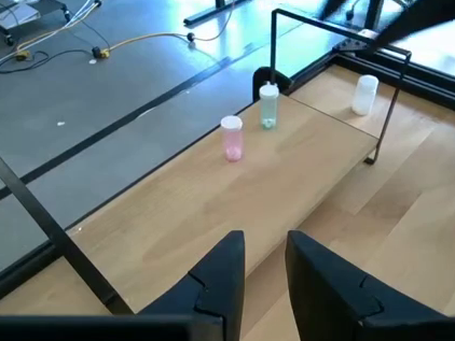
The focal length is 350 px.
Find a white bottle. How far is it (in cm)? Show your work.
Pixel: (366, 89)
Opposite edges: (360, 114), (369, 75)
Size in the image = √((369 − 360)² + (114 − 75)²) = 40 px
True size ≈ 6.6 cm
Distance from the camera = focal length × true size / size in the image = 350 × 6.6 / 40 = 57.8 cm
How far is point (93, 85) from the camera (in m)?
2.411
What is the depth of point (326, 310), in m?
0.070
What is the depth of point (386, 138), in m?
0.574
